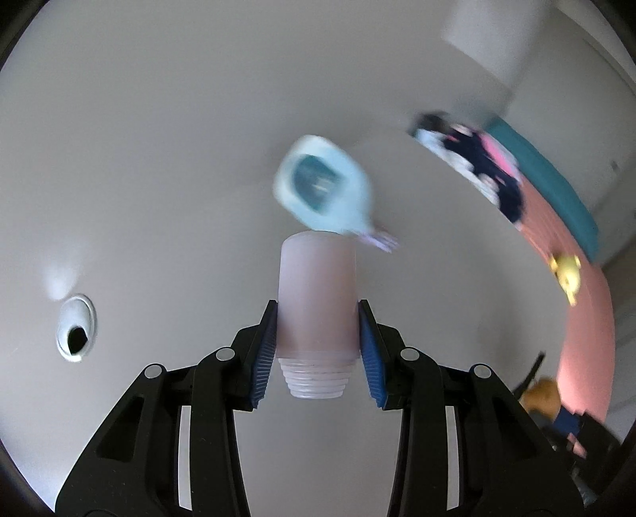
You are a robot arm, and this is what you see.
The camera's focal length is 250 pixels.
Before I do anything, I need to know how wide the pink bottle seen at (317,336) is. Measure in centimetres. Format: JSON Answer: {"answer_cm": 3.6}
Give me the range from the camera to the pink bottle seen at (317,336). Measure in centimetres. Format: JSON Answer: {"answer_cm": 10.0}
